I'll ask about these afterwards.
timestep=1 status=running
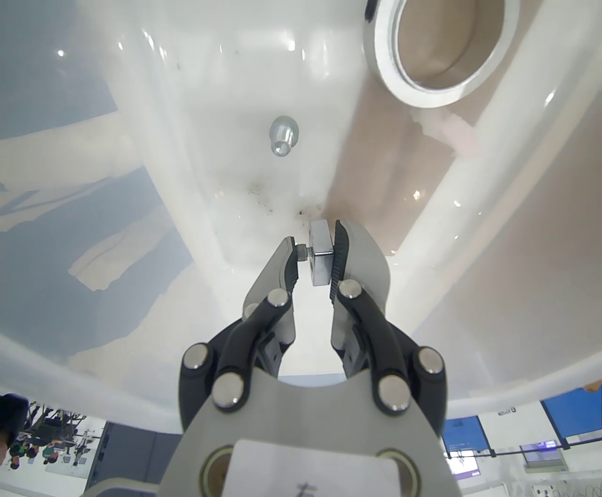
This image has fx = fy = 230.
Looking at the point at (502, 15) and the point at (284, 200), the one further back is the point at (284, 200).
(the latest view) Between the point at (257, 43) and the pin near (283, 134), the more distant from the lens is the pin near (283, 134).
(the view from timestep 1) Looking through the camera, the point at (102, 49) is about 71 millimetres away.
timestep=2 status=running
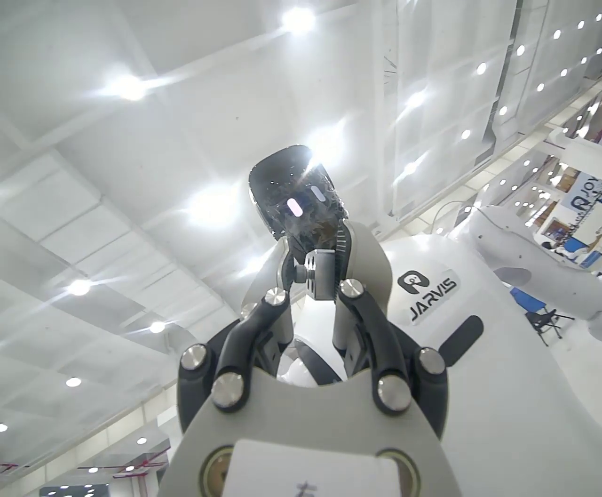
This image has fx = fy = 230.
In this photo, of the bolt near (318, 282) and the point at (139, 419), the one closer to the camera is the bolt near (318, 282).
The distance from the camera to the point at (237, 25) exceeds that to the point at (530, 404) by 2906 millimetres.
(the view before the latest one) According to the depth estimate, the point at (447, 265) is 193 millimetres from the camera.
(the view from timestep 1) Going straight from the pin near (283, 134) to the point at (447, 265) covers 175 millimetres.
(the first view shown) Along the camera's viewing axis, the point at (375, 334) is 72 millimetres out.
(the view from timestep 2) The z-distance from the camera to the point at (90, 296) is 4008 millimetres.
